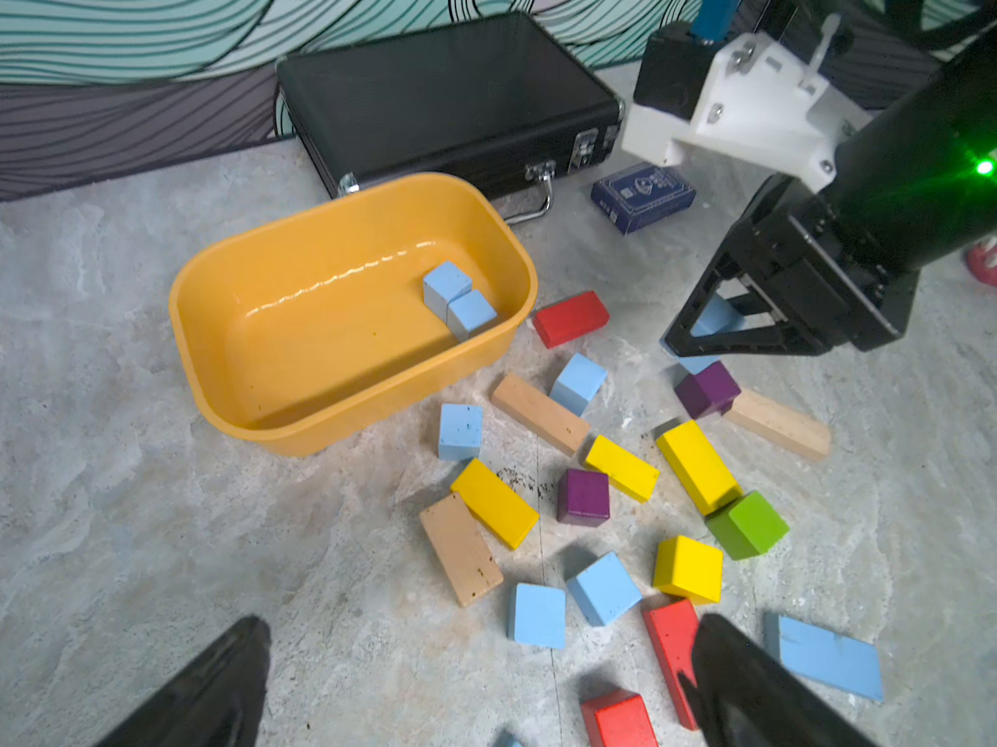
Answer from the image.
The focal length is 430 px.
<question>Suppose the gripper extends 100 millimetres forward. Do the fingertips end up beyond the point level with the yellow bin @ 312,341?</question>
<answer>no</answer>
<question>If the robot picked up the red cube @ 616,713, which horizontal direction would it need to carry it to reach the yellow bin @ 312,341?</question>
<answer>left</answer>
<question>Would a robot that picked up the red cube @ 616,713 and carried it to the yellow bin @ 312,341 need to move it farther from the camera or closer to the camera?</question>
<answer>farther</answer>
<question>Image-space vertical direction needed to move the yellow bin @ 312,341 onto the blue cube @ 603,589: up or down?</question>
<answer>down</answer>
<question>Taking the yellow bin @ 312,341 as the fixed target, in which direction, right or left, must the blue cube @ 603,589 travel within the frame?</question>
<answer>left</answer>
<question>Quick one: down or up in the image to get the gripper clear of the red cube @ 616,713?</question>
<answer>up</answer>
